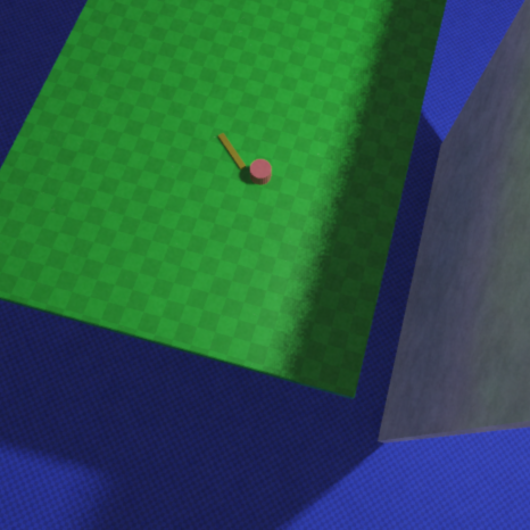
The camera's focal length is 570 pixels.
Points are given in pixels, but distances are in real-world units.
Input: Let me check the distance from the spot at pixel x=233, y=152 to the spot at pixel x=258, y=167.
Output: 7 cm
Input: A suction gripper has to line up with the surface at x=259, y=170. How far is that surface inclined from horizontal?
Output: 1°
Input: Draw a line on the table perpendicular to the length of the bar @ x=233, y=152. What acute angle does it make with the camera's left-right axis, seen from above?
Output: 33°
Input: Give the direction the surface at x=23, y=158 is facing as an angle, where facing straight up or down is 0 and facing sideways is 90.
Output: 0°
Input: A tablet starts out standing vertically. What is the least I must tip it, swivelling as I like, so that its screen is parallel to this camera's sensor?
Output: 72°
